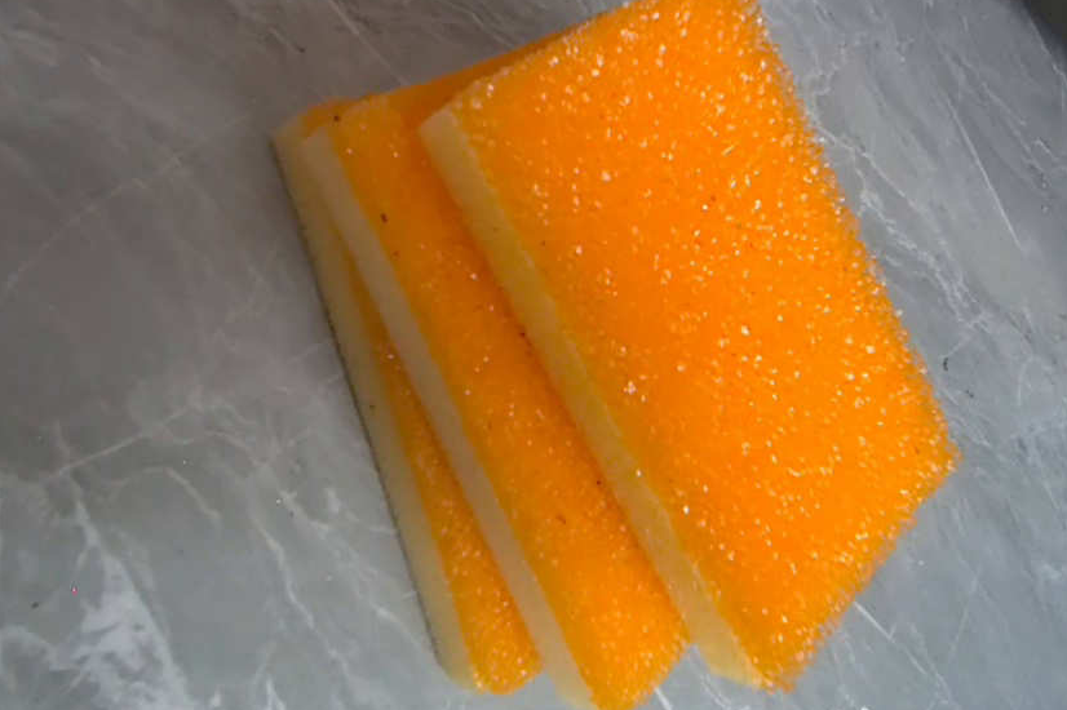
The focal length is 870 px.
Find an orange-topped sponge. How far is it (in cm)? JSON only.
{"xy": [633, 164], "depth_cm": 15.3}
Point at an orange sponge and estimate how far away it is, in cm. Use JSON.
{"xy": [478, 633], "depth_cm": 17.5}
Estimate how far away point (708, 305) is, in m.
0.159
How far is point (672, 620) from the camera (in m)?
0.172
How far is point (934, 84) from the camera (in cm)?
30.9
